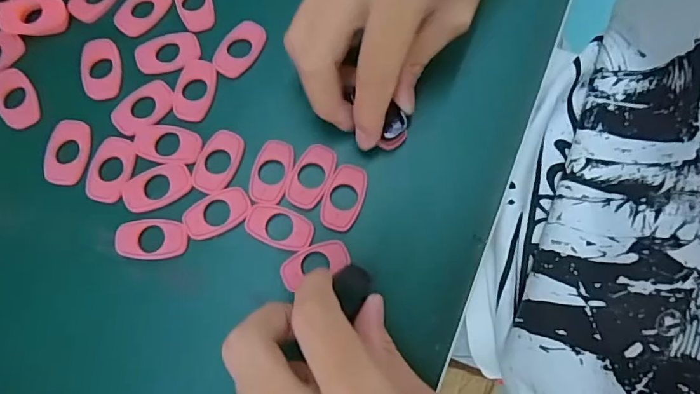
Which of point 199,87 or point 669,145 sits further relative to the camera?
point 669,145

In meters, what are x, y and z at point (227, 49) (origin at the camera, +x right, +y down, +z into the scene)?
(-0.064, -0.077, 0.238)

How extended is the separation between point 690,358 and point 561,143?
0.176 meters

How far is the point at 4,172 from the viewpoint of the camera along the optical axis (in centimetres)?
22.4

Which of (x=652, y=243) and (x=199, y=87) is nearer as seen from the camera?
(x=199, y=87)

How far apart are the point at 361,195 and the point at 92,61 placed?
15.6 centimetres

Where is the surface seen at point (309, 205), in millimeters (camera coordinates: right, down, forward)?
(-19, 4, 220)

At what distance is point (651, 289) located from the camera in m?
0.282

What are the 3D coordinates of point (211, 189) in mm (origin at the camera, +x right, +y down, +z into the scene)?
(-67, -4, 221)

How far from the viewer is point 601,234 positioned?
0.321 m

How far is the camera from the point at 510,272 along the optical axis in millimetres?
348

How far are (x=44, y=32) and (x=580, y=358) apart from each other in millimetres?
366

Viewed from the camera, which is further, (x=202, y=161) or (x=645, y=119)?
(x=645, y=119)

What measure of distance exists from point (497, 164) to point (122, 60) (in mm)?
199

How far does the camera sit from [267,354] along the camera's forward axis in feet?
0.510

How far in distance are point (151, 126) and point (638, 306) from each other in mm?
302

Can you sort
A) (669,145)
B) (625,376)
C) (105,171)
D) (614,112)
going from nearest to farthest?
(105,171) < (625,376) < (669,145) < (614,112)

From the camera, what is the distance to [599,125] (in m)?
0.346

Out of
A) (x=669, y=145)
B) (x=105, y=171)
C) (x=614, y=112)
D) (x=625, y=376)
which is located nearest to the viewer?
(x=105, y=171)

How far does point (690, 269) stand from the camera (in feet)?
0.880

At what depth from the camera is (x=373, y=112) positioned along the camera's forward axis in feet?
0.673

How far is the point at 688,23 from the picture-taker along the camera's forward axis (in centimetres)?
30.1

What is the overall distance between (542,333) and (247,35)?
10.51 inches
